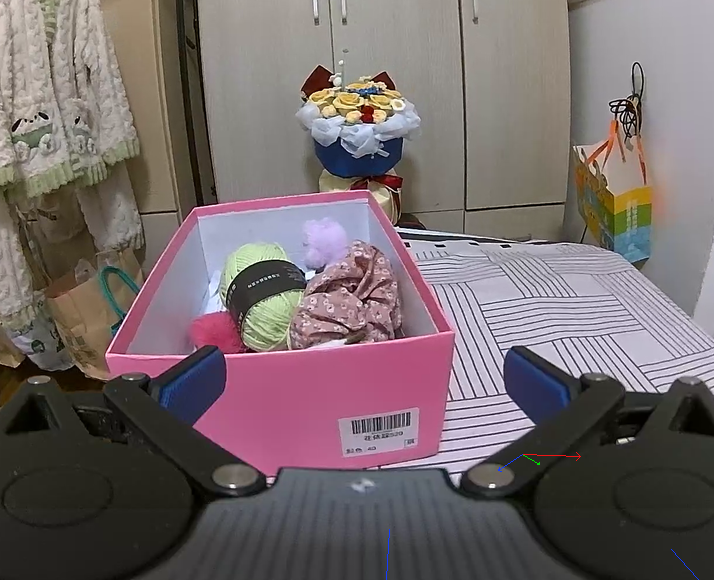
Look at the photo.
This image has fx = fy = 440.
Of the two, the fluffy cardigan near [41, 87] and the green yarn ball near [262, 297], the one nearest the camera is the green yarn ball.
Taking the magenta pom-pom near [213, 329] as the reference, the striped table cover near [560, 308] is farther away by 69mm.
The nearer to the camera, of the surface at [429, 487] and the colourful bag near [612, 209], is the surface at [429, 487].
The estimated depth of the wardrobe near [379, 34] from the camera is 989mm.
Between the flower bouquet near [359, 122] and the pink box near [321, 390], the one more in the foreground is the pink box.
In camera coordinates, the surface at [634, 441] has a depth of 63mm.
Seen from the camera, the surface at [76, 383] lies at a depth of 1271mm.
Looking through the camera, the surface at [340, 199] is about 480mm away.
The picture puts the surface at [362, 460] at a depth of 280mm.
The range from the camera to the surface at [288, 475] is 63mm.
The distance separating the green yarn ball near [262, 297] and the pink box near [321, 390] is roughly 135mm.
